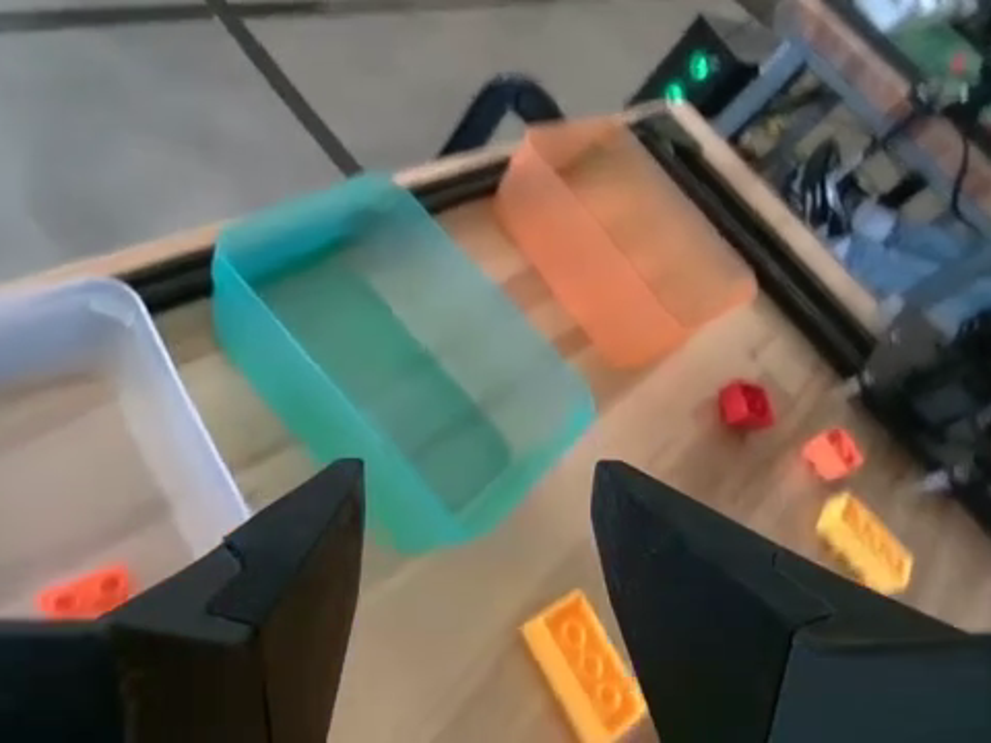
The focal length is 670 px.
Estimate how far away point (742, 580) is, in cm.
6.7
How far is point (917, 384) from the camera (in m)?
0.59
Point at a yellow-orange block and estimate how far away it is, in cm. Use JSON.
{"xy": [849, 527], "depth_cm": 47.8}
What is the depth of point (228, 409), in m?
0.34
